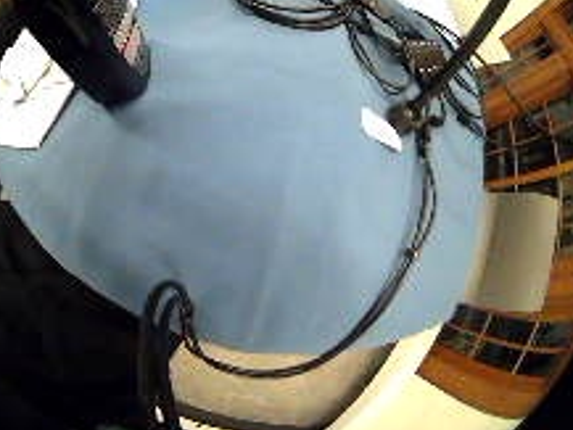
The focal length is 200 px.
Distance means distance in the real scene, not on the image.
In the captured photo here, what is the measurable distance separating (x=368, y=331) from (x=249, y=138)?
0.221 meters

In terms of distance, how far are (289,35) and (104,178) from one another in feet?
0.736

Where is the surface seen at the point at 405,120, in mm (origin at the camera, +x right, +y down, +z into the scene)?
(119, -86, 170)

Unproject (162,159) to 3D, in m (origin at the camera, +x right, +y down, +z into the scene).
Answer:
(-0.096, -0.040, 0.136)

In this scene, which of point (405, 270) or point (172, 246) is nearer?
point (172, 246)

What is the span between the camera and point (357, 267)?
185mm

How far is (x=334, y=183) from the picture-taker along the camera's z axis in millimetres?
175

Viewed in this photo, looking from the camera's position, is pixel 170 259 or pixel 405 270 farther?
pixel 405 270

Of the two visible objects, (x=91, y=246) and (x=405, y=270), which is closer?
(x=91, y=246)

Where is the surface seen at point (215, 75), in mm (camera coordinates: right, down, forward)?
(-62, -122, 145)

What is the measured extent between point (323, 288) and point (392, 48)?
278 millimetres

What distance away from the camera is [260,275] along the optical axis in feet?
0.531

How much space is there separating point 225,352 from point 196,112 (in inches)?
8.09

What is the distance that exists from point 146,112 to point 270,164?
0.116 meters

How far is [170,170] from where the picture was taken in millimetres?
138

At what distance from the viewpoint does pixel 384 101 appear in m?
0.187

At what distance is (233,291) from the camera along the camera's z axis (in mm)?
156

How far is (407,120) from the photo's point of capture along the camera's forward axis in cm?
16.9

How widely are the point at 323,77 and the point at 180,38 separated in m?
0.150

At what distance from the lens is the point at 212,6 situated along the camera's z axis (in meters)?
0.138

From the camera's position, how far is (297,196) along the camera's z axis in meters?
0.168
